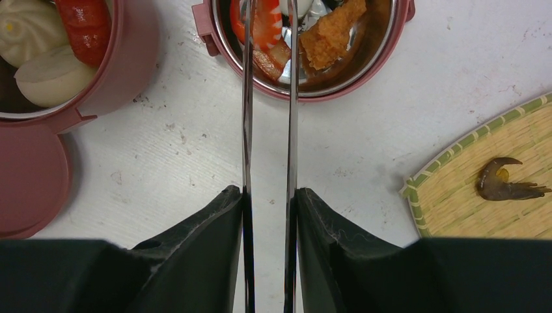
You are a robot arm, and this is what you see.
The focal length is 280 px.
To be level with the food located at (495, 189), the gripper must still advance 7.4 cm.
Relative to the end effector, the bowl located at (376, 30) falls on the right.
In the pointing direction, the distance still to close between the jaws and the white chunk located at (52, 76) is 8.1 cm.
